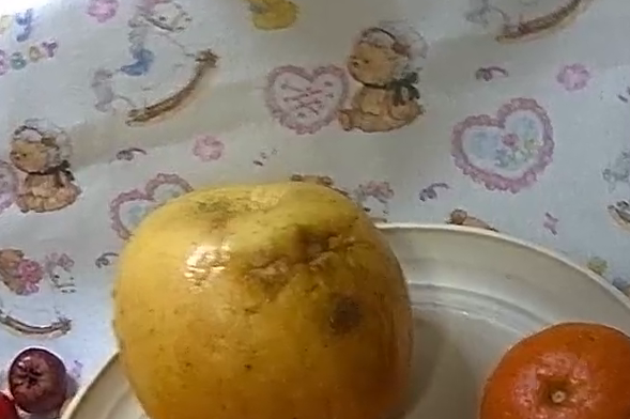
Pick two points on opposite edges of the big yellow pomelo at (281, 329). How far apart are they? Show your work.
Physical span ~ 7.9 cm
Edge pixels: (119, 344), (411, 318)
Span in the image = sqrt((411 - 119)**2 + (344 - 318)**2) = 293 px
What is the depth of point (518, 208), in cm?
23.4
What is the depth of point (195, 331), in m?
0.153
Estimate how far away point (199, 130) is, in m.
0.220
